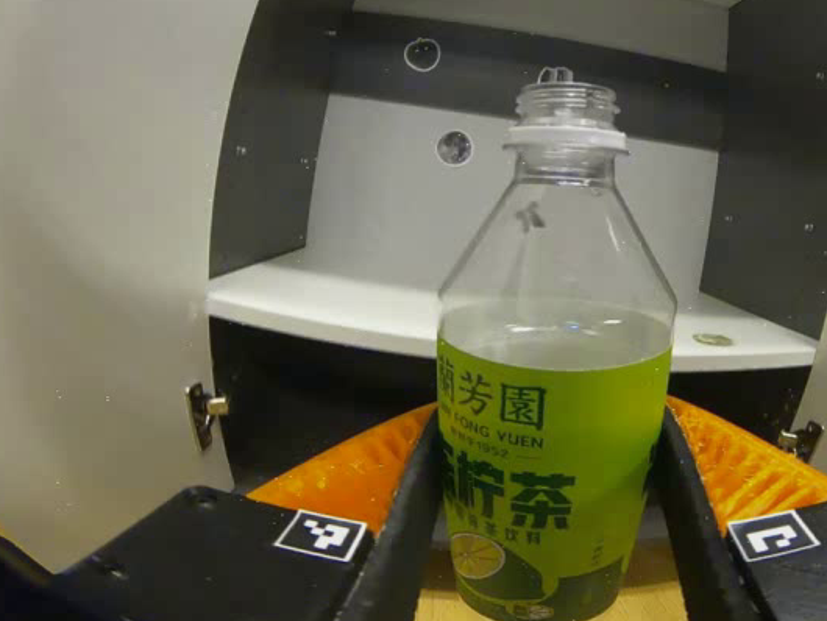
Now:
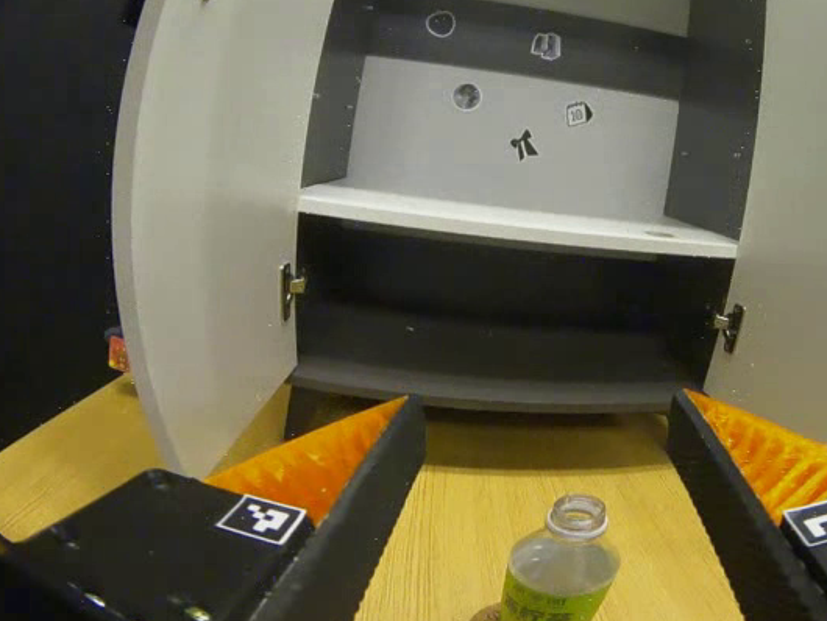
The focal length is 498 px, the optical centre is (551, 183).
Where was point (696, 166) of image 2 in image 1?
[745, 234]
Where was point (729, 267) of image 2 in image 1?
[803, 376]
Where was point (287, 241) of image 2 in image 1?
[196, 352]
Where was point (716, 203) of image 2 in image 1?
[781, 287]
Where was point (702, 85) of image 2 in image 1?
[747, 132]
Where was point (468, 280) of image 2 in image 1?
hidden
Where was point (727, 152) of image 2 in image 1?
[796, 222]
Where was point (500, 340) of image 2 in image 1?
hidden
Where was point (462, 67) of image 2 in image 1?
[449, 110]
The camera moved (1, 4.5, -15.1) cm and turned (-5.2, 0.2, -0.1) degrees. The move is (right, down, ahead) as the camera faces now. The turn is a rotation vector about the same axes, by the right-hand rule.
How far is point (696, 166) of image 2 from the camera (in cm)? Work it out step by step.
Match in image 1: (745, 234)
Lens distortion: too large to triangulate
Depth ≈ 65.4 cm
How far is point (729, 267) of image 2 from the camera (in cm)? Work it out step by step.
Match in image 1: (803, 376)
Lens distortion: too large to triangulate
Depth ≈ 50.5 cm
